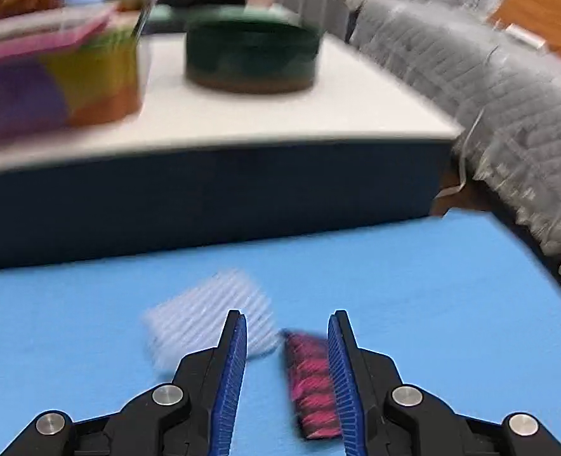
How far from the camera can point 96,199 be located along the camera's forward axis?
0.924 ft

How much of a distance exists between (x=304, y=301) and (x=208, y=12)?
21.24 inches

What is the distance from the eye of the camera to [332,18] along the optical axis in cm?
197.6

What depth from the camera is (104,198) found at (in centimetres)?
28.3

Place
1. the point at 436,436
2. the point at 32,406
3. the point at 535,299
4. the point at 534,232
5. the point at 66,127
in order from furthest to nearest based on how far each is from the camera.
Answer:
the point at 534,232
the point at 535,299
the point at 66,127
the point at 32,406
the point at 436,436

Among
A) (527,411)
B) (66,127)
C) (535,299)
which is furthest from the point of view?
(535,299)

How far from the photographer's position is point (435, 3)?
148.9cm

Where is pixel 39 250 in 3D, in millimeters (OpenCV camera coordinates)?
(-209, 20, 293)

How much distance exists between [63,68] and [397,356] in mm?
327

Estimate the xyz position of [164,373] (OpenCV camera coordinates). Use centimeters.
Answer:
(-7.7, 9.6, 24.0)

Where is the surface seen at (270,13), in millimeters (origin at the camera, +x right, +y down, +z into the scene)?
(-21, -394, 644)

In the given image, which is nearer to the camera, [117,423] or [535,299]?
[117,423]

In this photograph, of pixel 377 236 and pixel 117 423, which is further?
pixel 377 236

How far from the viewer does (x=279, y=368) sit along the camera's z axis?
9.95 inches

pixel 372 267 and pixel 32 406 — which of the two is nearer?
pixel 32 406

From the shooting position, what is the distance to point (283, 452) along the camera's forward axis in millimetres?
207

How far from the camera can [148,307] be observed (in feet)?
0.921

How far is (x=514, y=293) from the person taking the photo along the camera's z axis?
0.319 meters

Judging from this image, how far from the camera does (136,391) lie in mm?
227

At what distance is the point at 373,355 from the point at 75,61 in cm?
27.9

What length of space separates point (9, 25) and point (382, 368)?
43.0 centimetres

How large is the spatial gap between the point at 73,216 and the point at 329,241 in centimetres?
22.3

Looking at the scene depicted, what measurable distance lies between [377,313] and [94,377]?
0.704 feet
